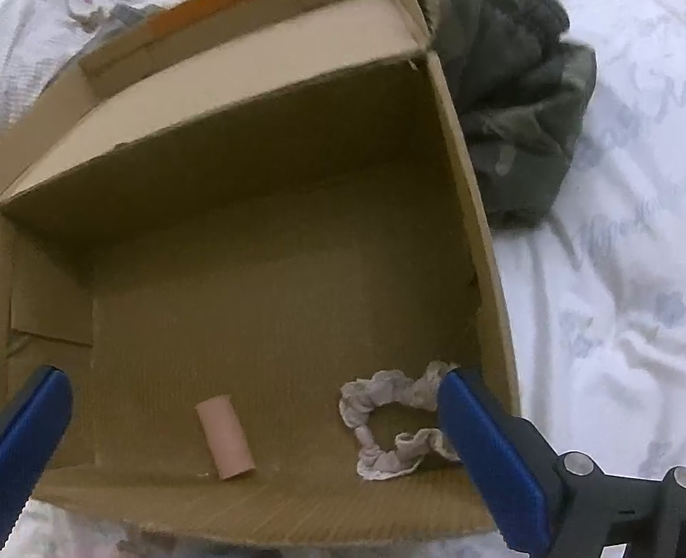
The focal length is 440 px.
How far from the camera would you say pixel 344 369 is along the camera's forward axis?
0.25 metres

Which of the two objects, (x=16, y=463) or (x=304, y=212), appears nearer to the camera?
(x=16, y=463)

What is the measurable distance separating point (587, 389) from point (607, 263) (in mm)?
76

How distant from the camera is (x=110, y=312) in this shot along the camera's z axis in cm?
30.1

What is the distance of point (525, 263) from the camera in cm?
25.6

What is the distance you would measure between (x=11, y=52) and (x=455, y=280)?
1.877 feet

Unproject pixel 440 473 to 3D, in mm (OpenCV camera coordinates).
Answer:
(54, 101, 212)

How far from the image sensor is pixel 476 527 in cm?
12.8

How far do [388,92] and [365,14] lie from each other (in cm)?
8.8

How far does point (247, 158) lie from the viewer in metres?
0.23

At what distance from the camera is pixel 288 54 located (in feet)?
0.70

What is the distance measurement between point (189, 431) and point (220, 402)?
0.03 m

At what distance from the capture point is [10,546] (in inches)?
9.59

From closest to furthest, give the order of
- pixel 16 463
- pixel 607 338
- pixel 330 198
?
pixel 16 463 → pixel 607 338 → pixel 330 198

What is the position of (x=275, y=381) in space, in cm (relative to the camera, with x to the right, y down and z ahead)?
(-3.9, 6.1, 25.6)

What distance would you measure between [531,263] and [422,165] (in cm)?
9.0

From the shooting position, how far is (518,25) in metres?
0.23

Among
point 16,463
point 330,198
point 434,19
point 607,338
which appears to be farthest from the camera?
point 330,198

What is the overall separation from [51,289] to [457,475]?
0.29 meters

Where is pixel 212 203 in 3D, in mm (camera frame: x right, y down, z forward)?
(-84, -49, 274)

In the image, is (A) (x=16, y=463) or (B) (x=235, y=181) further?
(B) (x=235, y=181)

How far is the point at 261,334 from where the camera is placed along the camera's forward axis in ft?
0.87
